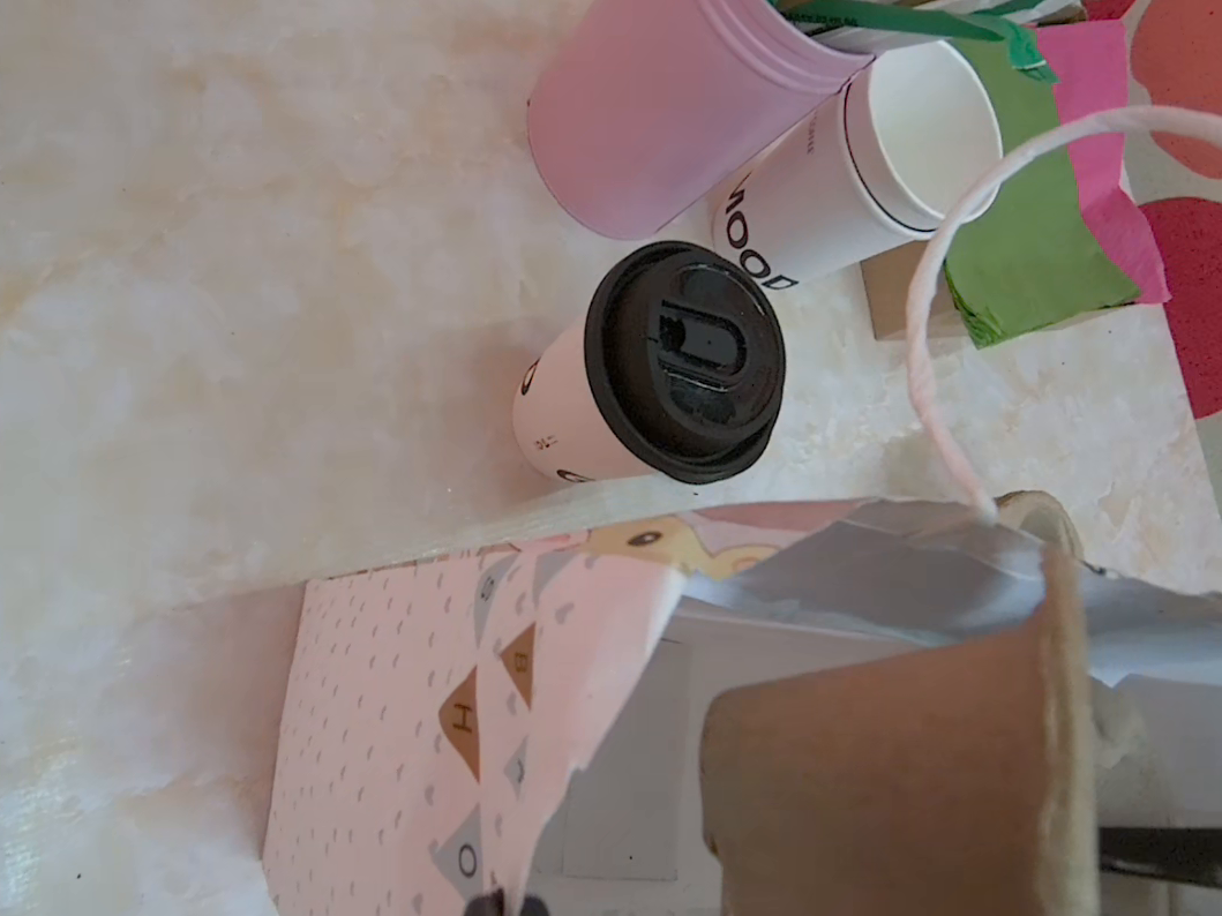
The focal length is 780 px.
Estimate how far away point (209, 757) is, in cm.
31.9
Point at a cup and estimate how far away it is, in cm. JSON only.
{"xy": [686, 75], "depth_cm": 32.4}
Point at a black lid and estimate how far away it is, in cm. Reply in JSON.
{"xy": [677, 335], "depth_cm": 29.3}
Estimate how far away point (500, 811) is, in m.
0.121
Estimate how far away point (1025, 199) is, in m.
0.525
